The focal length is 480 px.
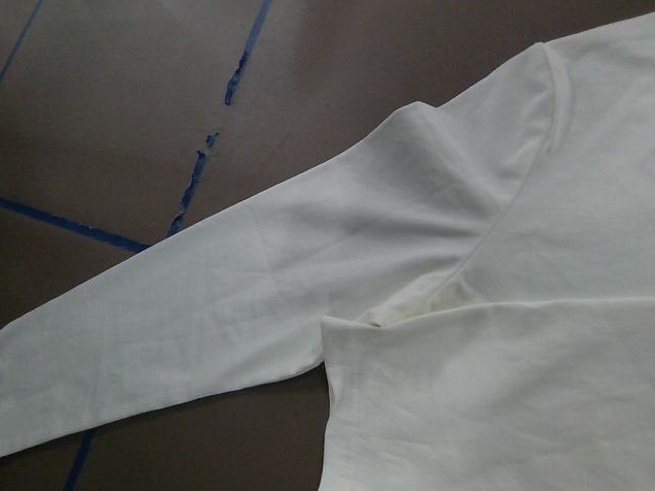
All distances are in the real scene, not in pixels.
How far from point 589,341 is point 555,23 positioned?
0.210 m

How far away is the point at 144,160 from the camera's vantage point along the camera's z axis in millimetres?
449

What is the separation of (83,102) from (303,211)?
327 millimetres

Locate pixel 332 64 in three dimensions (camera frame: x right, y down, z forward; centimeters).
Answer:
(0.4, -14.7, 38.7)

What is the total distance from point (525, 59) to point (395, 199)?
127mm

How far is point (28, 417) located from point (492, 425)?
1.263 feet

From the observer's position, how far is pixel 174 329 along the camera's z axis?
375 mm

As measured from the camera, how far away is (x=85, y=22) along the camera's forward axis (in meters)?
0.570

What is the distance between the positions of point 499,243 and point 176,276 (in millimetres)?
250

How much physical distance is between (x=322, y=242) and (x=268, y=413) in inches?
4.79

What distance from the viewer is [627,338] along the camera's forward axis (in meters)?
0.247

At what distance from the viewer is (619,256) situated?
0.260 metres

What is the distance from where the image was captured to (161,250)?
406mm

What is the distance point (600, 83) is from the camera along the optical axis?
0.960ft

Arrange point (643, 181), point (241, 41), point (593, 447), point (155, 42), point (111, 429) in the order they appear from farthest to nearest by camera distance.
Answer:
point (155, 42), point (241, 41), point (111, 429), point (643, 181), point (593, 447)

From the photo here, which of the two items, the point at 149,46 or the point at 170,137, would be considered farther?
the point at 149,46

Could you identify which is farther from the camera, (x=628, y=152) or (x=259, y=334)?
(x=259, y=334)

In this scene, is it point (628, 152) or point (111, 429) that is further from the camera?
point (111, 429)

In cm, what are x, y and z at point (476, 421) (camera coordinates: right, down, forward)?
(8.2, 9.8, 26.5)

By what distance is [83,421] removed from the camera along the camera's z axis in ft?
1.269

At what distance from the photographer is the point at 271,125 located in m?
0.395

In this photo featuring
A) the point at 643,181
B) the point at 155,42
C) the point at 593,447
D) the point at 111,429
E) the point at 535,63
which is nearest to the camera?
the point at 593,447

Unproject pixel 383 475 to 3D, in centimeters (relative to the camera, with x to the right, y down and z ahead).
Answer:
(3.2, 13.3, 27.7)
